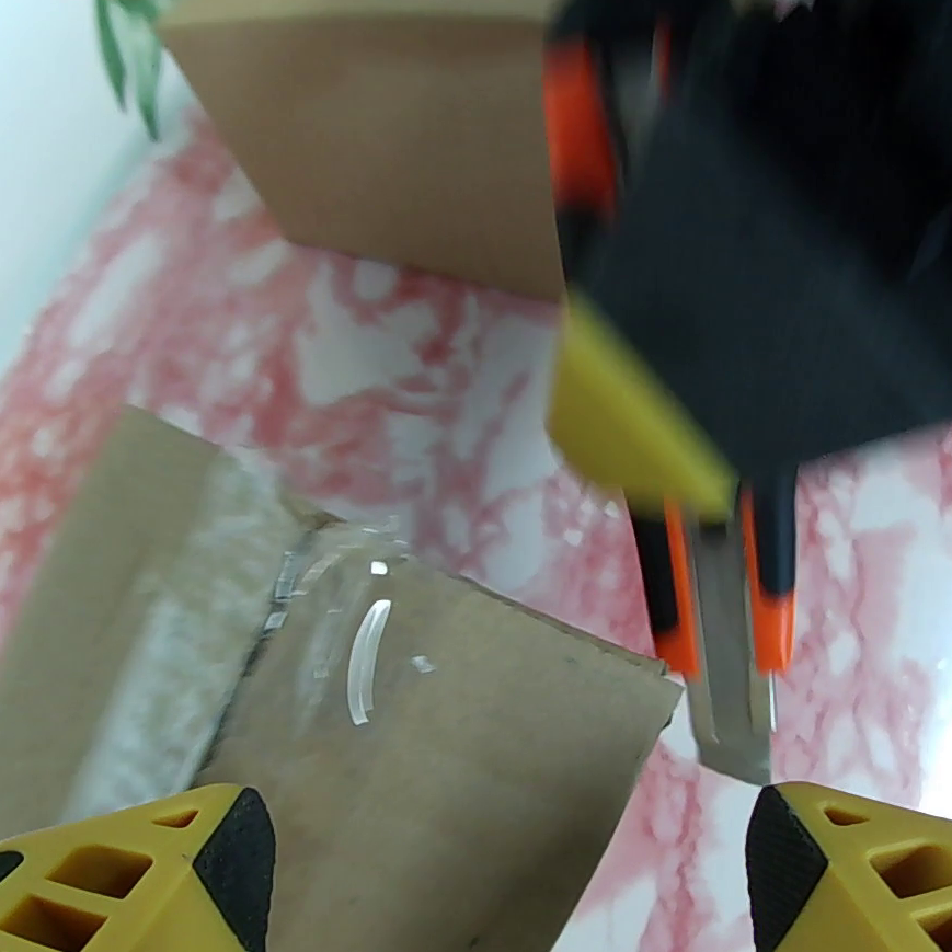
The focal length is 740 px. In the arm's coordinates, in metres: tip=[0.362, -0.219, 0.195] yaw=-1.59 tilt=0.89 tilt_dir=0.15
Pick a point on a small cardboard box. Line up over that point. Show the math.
Small cardboard box: at (448, 780)
Spot straight below the gripper: (498, 796)
Offset right in the image ≈ -0.009 m
Offset up in the image ≈ 0.003 m
Image right, in the arm's axes = (cos(yaw), sin(yaw)) = (cos(-1.59), sin(-1.59)) = (-0.019, -1.000)
Image up, in the arm's axes = (-sin(yaw), cos(yaw)) = (1.000, -0.019)
Move = offset right × image right + offset up × image up = -0.009 × (-0.019, -1.000) + 0.003 × (1.000, -0.019) = (0.003, 0.009) m
Goal = tip + move = (0.362, -0.219) + (0.003, 0.009) = (0.365, -0.210) m
Length of the move = √(0.003² + 0.009²) = 0.009 m
Lined up to begin with (within 0.02 m)? 0.009 < 0.02, so yes
